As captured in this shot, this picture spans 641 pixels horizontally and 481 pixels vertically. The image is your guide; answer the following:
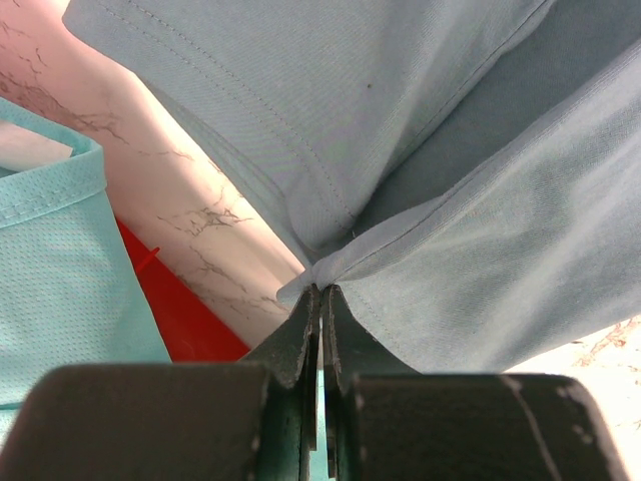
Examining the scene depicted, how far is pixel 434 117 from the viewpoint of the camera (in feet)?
0.484

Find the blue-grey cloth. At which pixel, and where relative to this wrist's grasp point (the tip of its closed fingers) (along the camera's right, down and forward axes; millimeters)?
(451, 200), offset (50, -34, 2)

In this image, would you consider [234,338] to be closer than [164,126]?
No

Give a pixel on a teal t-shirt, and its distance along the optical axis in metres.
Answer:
(60, 281), 0.127 metres

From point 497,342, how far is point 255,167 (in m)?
0.138

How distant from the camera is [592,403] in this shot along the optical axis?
0.032 meters

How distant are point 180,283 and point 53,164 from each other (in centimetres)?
10.0

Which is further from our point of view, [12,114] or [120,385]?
[12,114]

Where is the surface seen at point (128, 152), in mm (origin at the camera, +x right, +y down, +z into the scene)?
(-92, -42, 182)

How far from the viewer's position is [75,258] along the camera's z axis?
13.1 centimetres

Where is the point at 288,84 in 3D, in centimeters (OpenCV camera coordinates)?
(-1.4, -6.1, 15.1)

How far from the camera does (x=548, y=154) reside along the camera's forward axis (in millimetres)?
139

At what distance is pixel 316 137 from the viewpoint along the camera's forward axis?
6.24 inches

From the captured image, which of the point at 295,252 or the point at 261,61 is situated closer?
the point at 261,61

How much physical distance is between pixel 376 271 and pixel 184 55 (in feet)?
0.366

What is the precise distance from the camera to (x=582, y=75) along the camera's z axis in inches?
5.19

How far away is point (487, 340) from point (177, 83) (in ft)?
0.581

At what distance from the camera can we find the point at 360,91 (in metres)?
0.146

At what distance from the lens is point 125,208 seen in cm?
19.9
